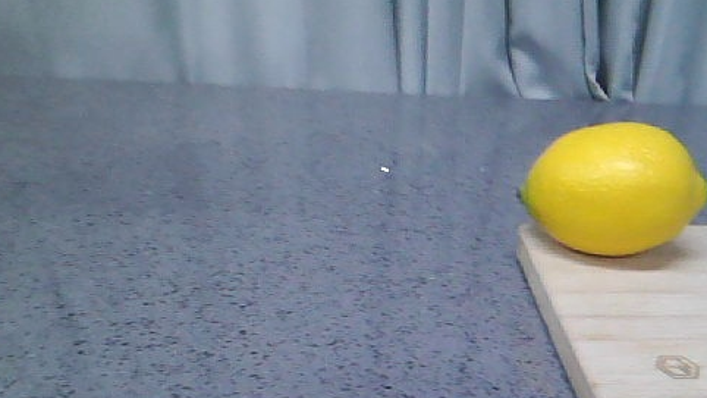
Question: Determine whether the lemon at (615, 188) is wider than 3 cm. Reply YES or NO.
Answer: YES

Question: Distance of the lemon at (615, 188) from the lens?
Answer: About 342 mm.

